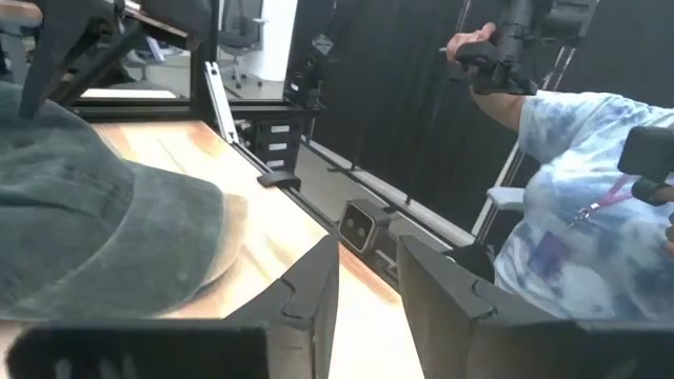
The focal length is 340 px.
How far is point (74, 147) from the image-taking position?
0.246 m

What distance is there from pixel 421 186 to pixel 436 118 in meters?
0.464

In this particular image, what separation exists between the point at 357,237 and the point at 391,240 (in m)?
0.038

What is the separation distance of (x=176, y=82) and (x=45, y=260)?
11.236 ft

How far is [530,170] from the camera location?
1.776 meters

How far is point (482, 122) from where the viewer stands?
1.909 metres

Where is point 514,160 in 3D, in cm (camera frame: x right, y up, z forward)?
(93.8, 17.3, 181.7)

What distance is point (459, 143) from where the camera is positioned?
2037mm

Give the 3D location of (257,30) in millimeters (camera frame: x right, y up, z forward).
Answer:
(-905, 1799, 3744)

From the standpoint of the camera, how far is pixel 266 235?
0.379 meters

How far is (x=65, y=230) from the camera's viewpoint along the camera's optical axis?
0.223 metres

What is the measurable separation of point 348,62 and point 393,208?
1152 millimetres

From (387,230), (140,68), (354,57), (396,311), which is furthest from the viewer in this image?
(140,68)

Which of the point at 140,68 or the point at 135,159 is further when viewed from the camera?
the point at 140,68

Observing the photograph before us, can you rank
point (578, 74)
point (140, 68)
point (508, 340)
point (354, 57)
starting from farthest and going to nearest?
1. point (140, 68)
2. point (354, 57)
3. point (578, 74)
4. point (508, 340)

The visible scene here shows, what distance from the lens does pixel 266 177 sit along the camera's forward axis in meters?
0.483

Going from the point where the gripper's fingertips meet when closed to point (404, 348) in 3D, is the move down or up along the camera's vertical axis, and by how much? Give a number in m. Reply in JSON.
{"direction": "down", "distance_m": 0.111}

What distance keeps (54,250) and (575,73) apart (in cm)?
197.3

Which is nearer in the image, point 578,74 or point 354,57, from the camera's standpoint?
point 578,74

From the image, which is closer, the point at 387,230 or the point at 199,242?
the point at 199,242

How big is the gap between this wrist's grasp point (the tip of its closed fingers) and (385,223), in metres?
0.255

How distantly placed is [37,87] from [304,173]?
2301mm

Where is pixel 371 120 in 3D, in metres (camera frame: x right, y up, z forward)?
(0.233, 0.530, 2.500)

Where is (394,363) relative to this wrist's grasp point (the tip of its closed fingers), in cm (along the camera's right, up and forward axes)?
(3.4, -11.7, 16.0)

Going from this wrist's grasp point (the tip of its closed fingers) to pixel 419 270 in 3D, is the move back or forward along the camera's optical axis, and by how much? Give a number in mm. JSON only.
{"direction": "back", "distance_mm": 26}

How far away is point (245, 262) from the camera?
0.333 m

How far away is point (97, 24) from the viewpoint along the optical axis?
214mm
